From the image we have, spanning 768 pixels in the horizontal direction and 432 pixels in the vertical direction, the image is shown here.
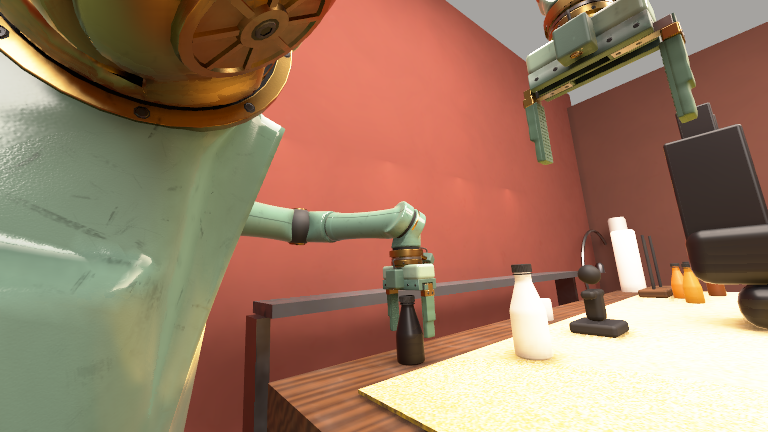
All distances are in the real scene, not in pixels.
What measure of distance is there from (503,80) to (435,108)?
93.8cm

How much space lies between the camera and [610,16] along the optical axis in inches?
11.32

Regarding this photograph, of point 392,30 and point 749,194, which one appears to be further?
point 392,30

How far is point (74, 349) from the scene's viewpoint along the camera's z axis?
0.095m

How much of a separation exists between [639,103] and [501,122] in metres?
1.439

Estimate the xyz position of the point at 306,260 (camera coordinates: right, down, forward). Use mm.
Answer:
(-271, 156, 1020)

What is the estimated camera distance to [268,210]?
62.6 cm

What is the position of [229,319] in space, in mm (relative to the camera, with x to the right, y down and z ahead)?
(-449, 301, 849)

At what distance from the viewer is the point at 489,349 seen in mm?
569

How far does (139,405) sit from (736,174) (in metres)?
1.031

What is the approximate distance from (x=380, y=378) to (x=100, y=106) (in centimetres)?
47.9

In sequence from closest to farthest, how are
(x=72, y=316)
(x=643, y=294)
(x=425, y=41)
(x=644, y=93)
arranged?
(x=72, y=316), (x=643, y=294), (x=425, y=41), (x=644, y=93)

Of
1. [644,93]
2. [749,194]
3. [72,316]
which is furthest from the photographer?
[644,93]

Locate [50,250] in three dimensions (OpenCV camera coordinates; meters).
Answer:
(-0.115, 0.012, 0.101)

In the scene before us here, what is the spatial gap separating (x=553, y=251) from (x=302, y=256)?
194.6cm

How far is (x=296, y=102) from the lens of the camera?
1.109 metres

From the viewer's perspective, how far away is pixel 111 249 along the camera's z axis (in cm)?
11.0

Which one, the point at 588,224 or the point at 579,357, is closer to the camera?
the point at 579,357

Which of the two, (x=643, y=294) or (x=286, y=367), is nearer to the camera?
(x=286, y=367)

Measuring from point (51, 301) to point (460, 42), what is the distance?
2253 mm

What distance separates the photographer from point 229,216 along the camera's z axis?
0.182m

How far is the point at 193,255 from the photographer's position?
0.517 feet

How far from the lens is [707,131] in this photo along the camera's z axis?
68.3cm
